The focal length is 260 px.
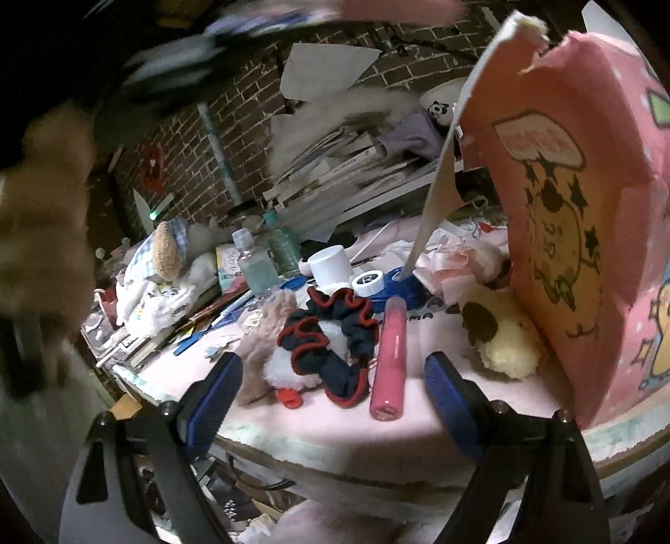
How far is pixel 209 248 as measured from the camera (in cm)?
45.0

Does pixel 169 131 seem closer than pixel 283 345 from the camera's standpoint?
No

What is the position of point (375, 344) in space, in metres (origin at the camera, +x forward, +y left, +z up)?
(0.165, -0.028, -0.040)

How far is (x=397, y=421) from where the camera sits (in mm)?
110

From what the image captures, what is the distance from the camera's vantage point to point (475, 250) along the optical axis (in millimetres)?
165

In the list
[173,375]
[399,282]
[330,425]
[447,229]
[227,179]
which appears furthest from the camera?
[227,179]

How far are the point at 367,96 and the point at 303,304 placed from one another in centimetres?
46.1

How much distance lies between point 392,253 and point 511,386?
237 millimetres

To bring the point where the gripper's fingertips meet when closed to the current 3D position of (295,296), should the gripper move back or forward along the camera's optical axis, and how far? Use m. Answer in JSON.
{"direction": "forward", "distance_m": 0.090}

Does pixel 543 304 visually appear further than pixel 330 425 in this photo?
No

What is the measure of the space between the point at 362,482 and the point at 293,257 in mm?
347

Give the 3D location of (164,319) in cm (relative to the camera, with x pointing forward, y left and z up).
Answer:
(32.6, 26.0, -5.4)

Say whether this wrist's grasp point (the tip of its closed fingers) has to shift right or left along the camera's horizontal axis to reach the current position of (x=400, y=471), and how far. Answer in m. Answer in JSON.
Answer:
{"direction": "right", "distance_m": 0.027}

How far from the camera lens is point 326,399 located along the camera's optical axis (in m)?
0.143

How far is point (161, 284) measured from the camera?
370mm

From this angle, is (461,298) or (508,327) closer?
(508,327)

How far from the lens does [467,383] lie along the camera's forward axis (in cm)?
8.2

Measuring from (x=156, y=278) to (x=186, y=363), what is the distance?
0.618 ft

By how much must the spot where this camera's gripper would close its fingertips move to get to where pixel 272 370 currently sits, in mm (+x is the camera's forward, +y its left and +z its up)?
(18, 39, -16)

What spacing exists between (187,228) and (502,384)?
49.3cm

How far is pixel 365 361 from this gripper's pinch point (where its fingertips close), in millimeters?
25

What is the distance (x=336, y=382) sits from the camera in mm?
125

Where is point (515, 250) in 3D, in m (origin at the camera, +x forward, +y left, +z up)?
(0.146, -0.127, 0.024)

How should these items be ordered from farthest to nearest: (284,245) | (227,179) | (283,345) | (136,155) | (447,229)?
(136,155)
(227,179)
(284,245)
(447,229)
(283,345)

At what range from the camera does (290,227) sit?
1.295ft

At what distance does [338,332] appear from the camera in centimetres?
15.9

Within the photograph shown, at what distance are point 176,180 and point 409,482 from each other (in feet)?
4.206
